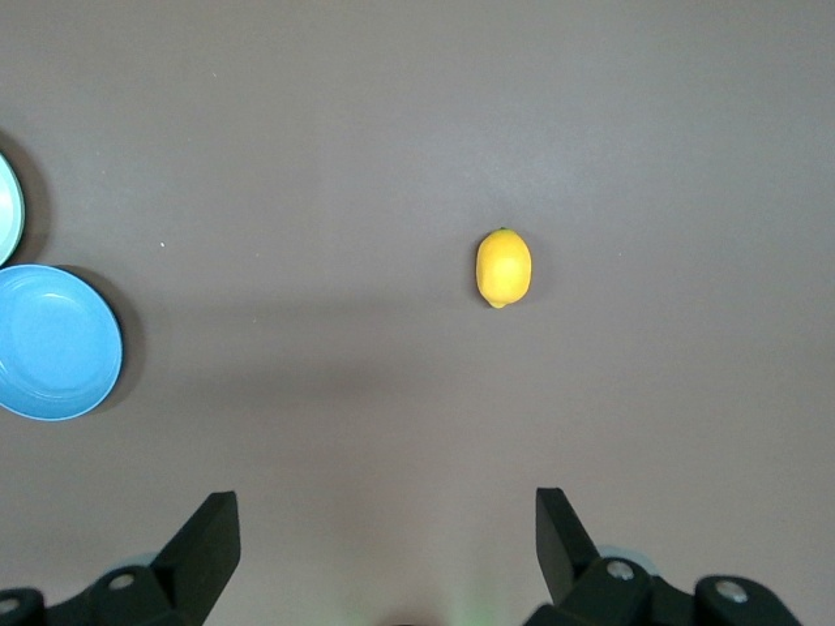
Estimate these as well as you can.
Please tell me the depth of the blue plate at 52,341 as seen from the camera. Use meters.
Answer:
roughly 0.626 m
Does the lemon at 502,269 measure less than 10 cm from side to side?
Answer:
yes
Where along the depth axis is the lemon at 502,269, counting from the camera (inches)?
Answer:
roughly 21.6 in
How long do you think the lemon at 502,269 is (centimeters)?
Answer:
roughly 8.7 cm
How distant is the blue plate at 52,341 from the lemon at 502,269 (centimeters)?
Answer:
roughly 56.1 cm
